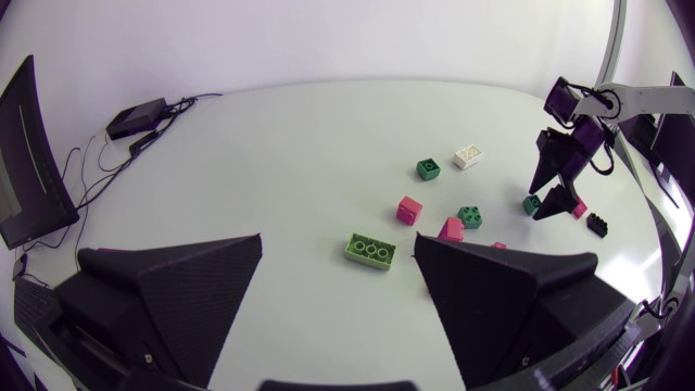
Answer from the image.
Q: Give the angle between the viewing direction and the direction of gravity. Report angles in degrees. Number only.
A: 40
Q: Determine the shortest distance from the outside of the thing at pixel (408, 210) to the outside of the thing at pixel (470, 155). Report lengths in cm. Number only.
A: 15.3
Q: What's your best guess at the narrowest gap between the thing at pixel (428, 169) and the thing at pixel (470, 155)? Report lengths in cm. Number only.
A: 5.2
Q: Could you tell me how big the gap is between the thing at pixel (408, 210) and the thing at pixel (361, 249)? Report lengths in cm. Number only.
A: 5.1
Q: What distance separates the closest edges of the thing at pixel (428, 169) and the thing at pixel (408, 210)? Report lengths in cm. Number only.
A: 7.6
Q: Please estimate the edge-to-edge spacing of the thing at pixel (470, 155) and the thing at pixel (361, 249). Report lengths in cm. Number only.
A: 22.6
